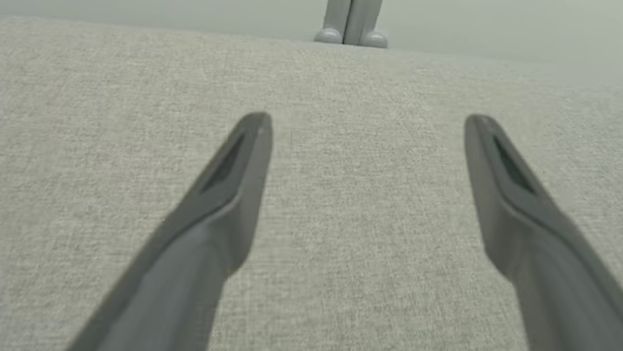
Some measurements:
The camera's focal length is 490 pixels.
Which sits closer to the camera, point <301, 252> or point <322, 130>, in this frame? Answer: point <301, 252>
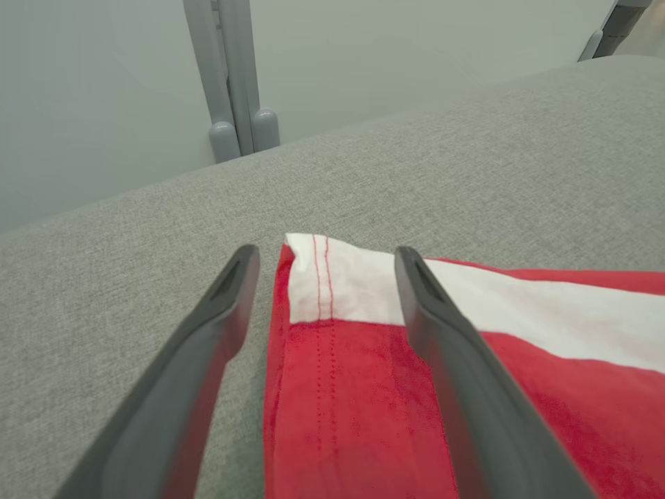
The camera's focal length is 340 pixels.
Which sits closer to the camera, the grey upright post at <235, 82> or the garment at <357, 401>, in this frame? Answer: the garment
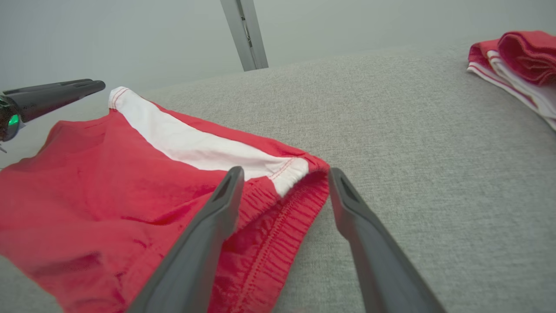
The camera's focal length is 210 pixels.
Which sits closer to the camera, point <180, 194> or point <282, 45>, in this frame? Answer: point <180, 194>
